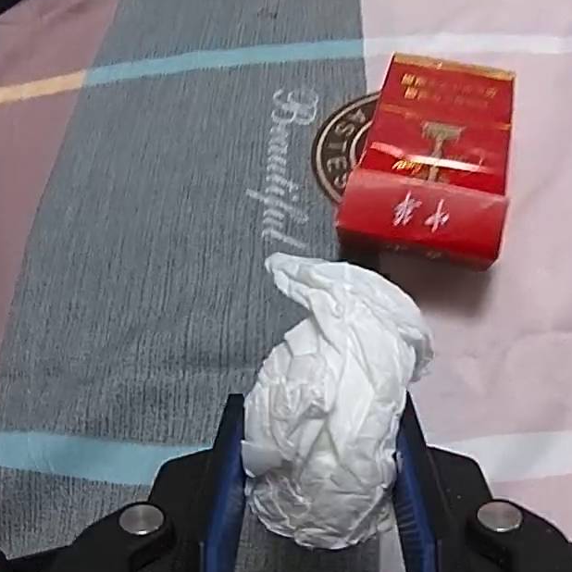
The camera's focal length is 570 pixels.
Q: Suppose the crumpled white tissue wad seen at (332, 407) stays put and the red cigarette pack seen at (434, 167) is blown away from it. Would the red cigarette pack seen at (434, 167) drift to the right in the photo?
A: Yes.
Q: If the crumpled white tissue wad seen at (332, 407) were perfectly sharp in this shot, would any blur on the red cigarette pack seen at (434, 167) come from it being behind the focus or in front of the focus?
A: Behind the focus.
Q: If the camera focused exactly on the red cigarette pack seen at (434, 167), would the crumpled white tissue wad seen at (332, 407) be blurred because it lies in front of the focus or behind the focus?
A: In front of the focus.
